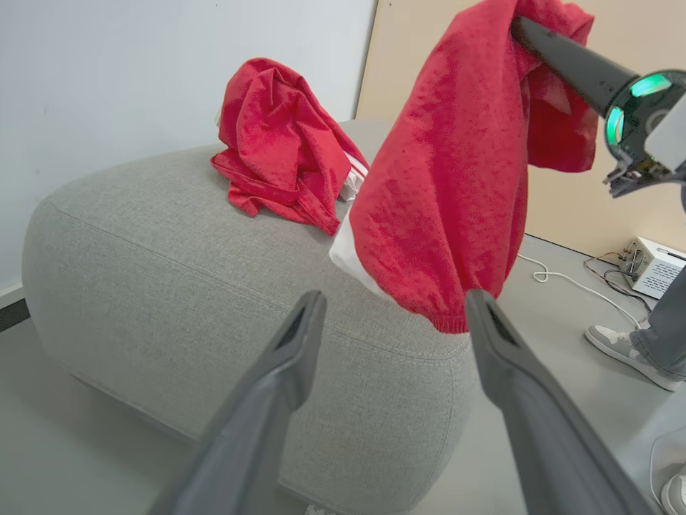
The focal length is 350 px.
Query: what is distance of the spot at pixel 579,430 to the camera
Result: Its depth is about 5.4cm.
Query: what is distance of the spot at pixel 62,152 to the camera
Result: Its depth is about 64.1cm.
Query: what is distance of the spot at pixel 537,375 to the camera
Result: Its depth is about 6.6cm.
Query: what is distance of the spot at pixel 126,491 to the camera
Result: Its depth is about 45.9cm.
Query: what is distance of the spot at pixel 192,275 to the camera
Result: Its depth is about 35.8cm.
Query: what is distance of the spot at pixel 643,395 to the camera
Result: Its depth is about 73.6cm.
